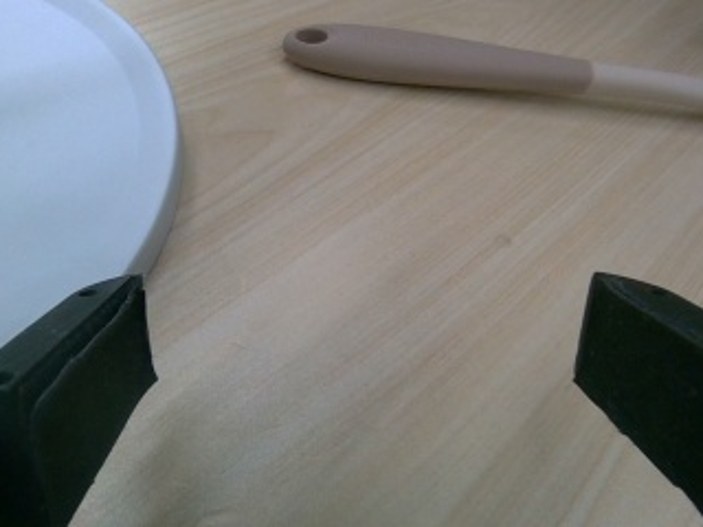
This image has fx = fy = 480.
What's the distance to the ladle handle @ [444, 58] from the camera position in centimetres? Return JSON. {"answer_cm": 20.3}
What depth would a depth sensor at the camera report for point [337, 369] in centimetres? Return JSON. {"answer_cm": 13.7}
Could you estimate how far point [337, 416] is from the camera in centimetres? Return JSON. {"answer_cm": 13.0}
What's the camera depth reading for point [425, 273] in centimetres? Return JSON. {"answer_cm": 16.0}
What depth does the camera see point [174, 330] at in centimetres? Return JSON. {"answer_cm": 13.3}
